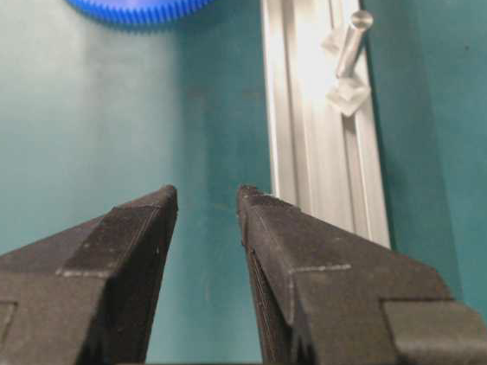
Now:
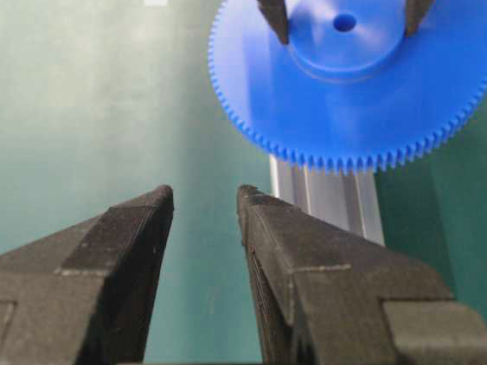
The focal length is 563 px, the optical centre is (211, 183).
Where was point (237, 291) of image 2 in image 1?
[237, 285]
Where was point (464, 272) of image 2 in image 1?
[468, 264]
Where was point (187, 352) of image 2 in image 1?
[186, 349]
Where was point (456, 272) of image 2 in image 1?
[460, 265]
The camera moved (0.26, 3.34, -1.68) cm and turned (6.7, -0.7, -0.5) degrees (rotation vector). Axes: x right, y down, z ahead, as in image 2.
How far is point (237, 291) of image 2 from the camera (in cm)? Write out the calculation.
Same point in image 1: (237, 285)
Lens distortion: small
With the camera's turn undone = (237, 285) rotated by (-6.7, 0.7, 0.5) degrees = (244, 355)
Disparity in y = 355 - 291 = 64 px
Pixels from centre = 355 - 183 = 172 px
Depth = (focal length * move down - pixels from centre * move ahead) / disparity = (563 * 3.34 - 172 * (-1.68)) / 64 = (1880.42 - (-288.96)) / 64 = 2169.38 / 64 = 33.9 cm
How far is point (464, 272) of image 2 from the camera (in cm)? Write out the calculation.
Same point in image 1: (468, 264)
Lens distortion: small
With the camera's turn undone = (468, 264) rotated by (-6.7, 0.7, 0.5) degrees = (482, 336)
Disparity in y = 336 - 272 = 64 px
Pixels from centre = 336 - 183 = 153 px
Depth = (focal length * move down - pixels from centre * move ahead) / disparity = (563 * 3.34 - 153 * (-1.68)) / 64 = (1880.42 - (-257.04)) / 64 = 2137.46 / 64 = 33.4 cm
